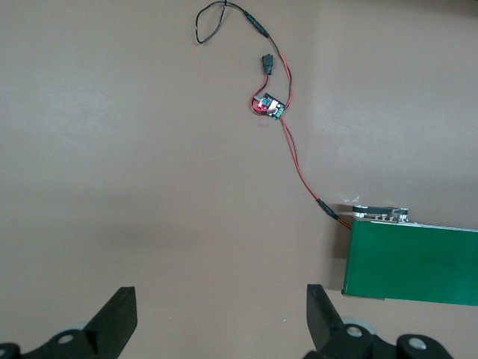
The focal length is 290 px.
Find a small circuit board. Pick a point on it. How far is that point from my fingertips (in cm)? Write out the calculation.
Where the fingertips would meet: pixel (223, 292), depth ≈ 16.4 cm
Small circuit board: pixel (269, 105), depth ≈ 58.3 cm
Forward = object depth − fingertip depth = 58.3 − 16.4 = 41.9 cm
Right of the fingertips ≈ 6.8 cm
Down from the fingertips ≈ -21.9 cm
Total distance = √(forward² + right² + down²) = √(41.9² + 6.8² + (-21.9)²) = 47.8 cm
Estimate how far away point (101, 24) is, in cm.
57.0
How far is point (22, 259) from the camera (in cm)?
61.2
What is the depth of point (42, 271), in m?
0.615
